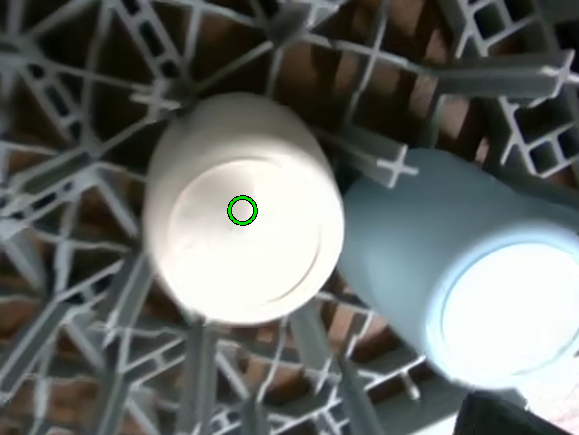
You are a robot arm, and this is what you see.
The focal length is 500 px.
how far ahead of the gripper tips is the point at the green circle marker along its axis 60 mm
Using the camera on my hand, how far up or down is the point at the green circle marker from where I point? 18 mm up
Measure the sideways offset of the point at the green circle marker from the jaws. 5 mm to the right
